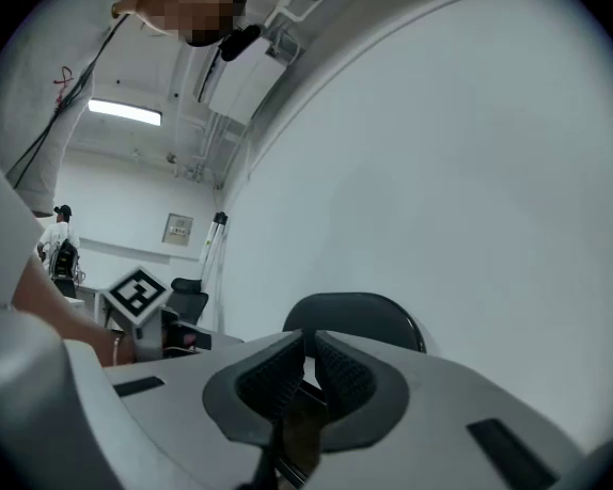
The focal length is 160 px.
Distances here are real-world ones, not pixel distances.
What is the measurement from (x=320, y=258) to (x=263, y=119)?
2.111 m

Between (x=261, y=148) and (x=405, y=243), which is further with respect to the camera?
(x=261, y=148)

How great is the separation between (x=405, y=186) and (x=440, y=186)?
0.086 m

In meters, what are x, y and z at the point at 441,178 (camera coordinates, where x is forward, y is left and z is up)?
(0.284, -0.299, 0.150)

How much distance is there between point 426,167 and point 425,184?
47mm

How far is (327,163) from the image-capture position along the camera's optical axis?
2.013 ft

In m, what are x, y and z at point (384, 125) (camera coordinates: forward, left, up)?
(0.420, -0.248, 0.383)

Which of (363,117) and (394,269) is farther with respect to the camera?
(363,117)

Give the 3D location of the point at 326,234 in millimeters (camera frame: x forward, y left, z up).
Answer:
(545, -67, 36)

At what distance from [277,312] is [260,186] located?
0.965m

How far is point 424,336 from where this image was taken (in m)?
0.255

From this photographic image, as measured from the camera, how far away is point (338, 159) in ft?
1.858

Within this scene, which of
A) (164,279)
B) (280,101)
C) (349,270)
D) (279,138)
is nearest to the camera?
(349,270)

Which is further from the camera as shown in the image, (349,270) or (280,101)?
(280,101)

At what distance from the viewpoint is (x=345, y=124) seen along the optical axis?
1.864ft

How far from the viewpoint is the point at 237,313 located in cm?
112.9

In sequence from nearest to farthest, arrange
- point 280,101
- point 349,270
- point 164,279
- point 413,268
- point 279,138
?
point 413,268
point 349,270
point 279,138
point 280,101
point 164,279

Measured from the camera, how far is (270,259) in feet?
2.738

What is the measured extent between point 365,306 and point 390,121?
55.0 centimetres

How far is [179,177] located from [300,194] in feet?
10.584

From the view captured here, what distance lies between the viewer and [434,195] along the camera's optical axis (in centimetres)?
29.5

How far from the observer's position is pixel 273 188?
0.990 metres

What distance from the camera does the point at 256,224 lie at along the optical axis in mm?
1105
